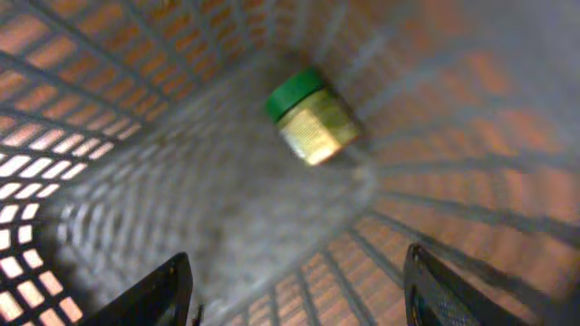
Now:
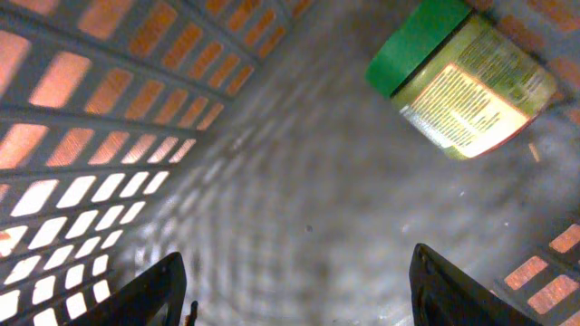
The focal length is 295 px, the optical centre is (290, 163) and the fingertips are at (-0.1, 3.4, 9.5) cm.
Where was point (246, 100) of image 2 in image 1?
[186, 106]
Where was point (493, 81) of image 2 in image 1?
[324, 124]
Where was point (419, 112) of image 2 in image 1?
[289, 133]
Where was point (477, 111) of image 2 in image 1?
[316, 138]
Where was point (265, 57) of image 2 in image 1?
[205, 81]
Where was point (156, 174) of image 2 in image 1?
[104, 143]
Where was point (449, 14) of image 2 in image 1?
[310, 82]
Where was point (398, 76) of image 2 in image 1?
[280, 110]
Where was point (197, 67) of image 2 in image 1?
[145, 67]
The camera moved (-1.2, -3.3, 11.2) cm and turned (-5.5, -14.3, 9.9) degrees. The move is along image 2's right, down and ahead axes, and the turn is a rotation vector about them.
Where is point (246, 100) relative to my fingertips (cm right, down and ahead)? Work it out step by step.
Match in image 1: (186, 106)
Lens distortion: small
Corrected for the turn = (186, 106) rotated by (5.5, 14.3, -9.9) degrees = (252, 92)
Disparity in y = 92 - 100 = -8 px, too small to triangulate
Estimated depth ~ 23.8 cm
Right of the camera = (x - centre x) * depth / focal length = (246 - 290) * 23.8 / 295 = -3.5 cm
Down from the camera = (y - centre y) * depth / focal length = (100 - 163) * 23.8 / 295 = -5.1 cm
From the fingertips = (right, down, depth) - fingertips = (-3.5, -5.1, 23.8) - (-0.1, 3.4, 9.5) = (-3.4, -8.5, 14.3) cm
Between the fingers? no
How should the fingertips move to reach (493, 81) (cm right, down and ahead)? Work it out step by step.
Match in image 1: (324, 124)
Lens distortion: small
Corrected for the turn = (324, 124) rotated by (5.5, 14.3, -9.9) degrees = (393, 79)
Disparity in x = 393 - 493 = -100 px
Pixels from centre = 393 - 290 = 103 px
Depth = (focal length * move right - pixels from centre * move ahead) / disparity = (295 * (-1.2) - 103 * 11.2) / (-100) = (-354 - 1153.6) / (-100) = -1507.6 / (-100) = 15.1 cm
Right of the camera = (x - centre x) * depth / focal length = (493 - 290) * 15.1 / 295 = 10.4 cm
Down from the camera = (y - centre y) * depth / focal length = (81 - 163) * 15.1 / 295 = -4.2 cm
From the fingertips = (right, down, depth) - fingertips = (10.4, -4.2, 15.1) - (-0.1, 3.4, 9.5) = (10.5, -7.6, 5.6) cm
Between the fingers? no
